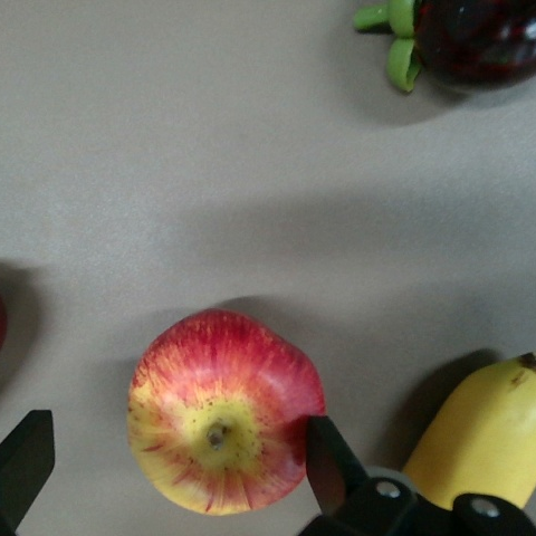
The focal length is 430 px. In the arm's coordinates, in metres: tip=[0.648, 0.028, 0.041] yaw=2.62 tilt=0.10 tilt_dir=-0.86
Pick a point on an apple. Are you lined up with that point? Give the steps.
Apple: pixel (223, 413)
Spot straight below the gripper: (179, 436)
Error right in the image ≈ 0.017 m
Error up in the image ≈ 0.016 m
Image right, in the arm's axes = (cos(yaw), sin(yaw)) = (cos(2.62), sin(2.62)) = (-0.867, 0.498)
Image up, in the arm's axes = (-sin(yaw), cos(yaw)) = (-0.498, -0.867)
Move = error right × image right + error up × image up = 0.017 × (-0.867, 0.498) + 0.016 × (-0.498, -0.867) = (-0.023, -0.005) m
Goal = tip + move = (0.648, 0.028) + (-0.023, -0.005) = (0.625, 0.023) m
Distance to move = √((-0.023)² + (-0.005)²) = 0.024 m
Lined up (within 0.02 m)? 0.024 ≥ 0.02, so no
